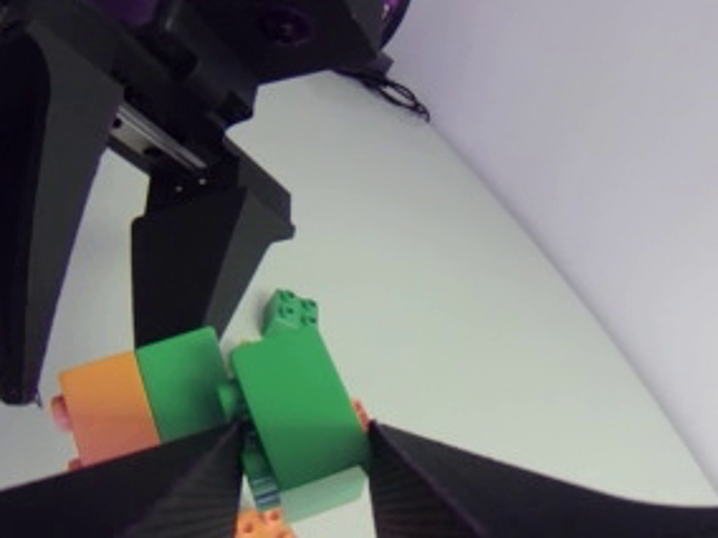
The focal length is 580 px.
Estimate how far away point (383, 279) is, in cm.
49.6
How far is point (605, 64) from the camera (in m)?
0.700
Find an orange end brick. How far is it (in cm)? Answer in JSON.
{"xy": [102, 390], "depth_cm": 13.6}
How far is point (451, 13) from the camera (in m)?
0.941
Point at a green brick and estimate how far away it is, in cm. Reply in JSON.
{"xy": [299, 405], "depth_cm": 12.3}
